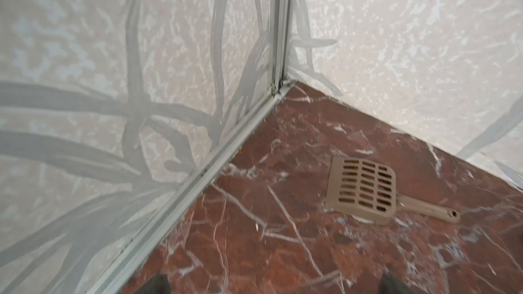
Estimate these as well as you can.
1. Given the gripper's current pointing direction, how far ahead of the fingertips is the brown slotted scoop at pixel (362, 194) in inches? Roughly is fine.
8
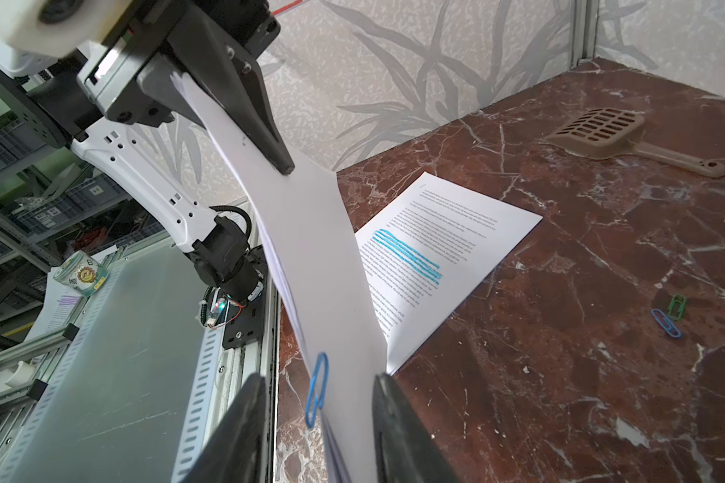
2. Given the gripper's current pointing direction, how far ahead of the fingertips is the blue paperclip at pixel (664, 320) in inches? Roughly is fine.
6
